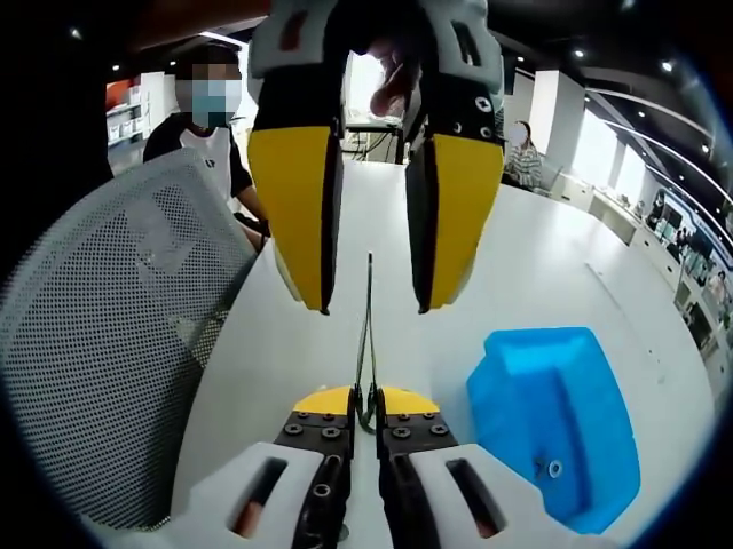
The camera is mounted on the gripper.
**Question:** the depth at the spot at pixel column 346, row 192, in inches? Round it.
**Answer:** around 18 in

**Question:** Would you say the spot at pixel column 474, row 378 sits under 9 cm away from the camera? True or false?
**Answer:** false

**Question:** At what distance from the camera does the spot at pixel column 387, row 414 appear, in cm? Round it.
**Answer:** around 8 cm

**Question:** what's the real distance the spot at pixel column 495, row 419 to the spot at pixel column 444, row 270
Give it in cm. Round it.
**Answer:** around 11 cm

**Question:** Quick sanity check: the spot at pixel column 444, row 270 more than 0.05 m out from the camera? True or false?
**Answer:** true

